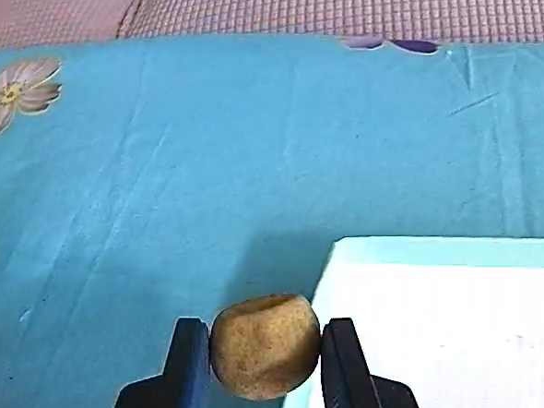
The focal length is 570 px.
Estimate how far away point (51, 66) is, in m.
0.366
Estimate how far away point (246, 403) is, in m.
0.189
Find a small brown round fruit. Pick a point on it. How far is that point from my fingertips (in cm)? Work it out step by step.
Where the fingertips would meet: pixel (262, 346), depth ≈ 12.9 cm
Small brown round fruit: pixel (263, 340), depth ≈ 11.2 cm
Forward = object depth − fingertip depth = 11.2 − 12.9 = -1.7 cm
Right of the fingertips ≈ 0.0 cm
Down from the fingertips ≈ -0.6 cm
Straight-line distance = √(forward² + right² + down²) = √((-1.7)² + 0.0² + (-0.6)²) = 1.8 cm
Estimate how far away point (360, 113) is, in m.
0.278
